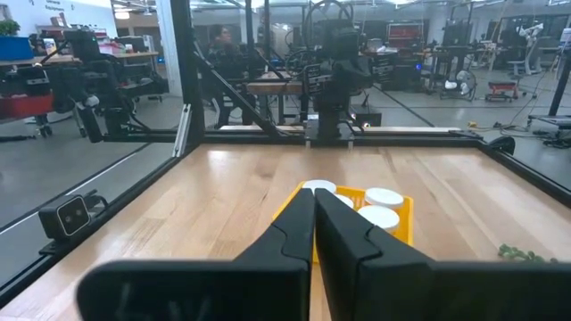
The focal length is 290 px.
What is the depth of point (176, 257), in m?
0.364
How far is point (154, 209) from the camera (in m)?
0.473
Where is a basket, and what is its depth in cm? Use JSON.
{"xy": [405, 209], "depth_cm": 35.5}
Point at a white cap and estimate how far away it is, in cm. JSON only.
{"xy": [384, 218], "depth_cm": 31.7}
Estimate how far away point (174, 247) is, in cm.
38.3
